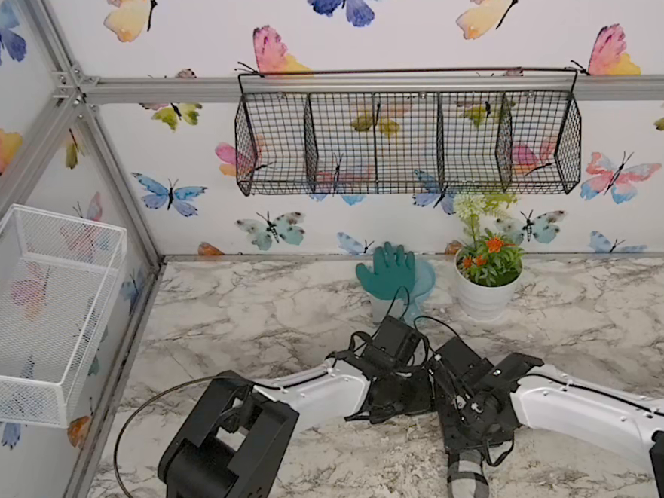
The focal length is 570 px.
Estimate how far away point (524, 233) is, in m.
1.237
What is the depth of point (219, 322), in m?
1.130
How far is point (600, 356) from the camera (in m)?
1.073
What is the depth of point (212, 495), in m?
0.515
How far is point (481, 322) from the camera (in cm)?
112.6
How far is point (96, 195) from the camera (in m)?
1.068
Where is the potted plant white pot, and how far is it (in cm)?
(488, 271), 102.5 cm
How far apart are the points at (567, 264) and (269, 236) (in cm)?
64.8
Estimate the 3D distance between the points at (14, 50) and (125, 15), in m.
0.167
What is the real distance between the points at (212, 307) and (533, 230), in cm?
69.7
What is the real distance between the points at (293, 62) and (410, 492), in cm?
73.0
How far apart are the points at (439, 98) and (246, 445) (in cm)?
67.2
